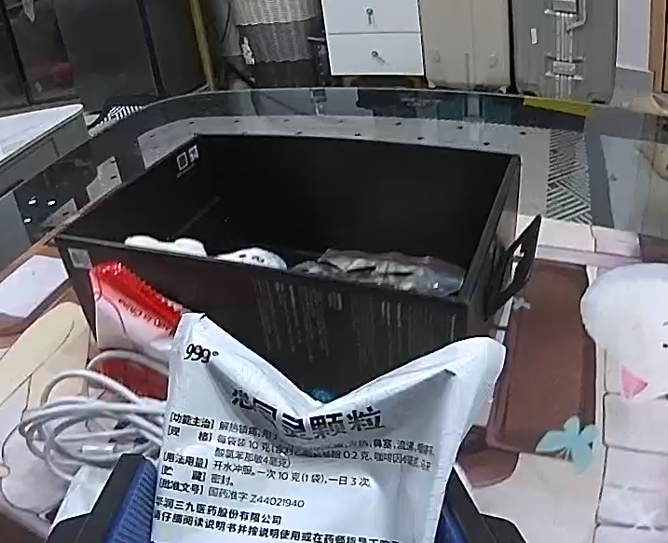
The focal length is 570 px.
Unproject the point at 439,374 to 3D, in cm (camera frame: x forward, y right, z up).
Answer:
(10.2, 1.9, -1.9)

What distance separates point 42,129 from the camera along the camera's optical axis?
1.019 metres

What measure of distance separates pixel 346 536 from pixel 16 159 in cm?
106.9

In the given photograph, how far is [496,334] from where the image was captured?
257mm

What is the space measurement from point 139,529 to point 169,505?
0.033 feet

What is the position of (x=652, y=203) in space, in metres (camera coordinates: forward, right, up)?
(0.375, 0.236, 0.055)

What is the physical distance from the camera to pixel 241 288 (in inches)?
7.64

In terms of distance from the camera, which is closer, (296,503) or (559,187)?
(296,503)

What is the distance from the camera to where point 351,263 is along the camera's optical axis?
0.304 meters

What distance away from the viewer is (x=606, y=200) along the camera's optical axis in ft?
1.236

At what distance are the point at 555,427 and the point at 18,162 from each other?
41.15 inches

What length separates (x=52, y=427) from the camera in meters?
0.180

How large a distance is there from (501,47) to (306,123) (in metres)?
1.383

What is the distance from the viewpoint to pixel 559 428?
208 millimetres

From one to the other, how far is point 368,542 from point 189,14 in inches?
97.16

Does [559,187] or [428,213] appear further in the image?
[559,187]

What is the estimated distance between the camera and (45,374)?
26.1 cm

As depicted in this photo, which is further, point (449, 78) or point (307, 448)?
point (449, 78)

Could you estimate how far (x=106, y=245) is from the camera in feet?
0.696

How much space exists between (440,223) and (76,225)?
6.74 inches

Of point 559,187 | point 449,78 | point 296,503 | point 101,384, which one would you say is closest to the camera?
point 296,503

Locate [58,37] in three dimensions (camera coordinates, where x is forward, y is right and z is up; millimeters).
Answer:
(2313, -1262, 1137)

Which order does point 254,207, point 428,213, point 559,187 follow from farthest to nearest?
point 559,187, point 254,207, point 428,213
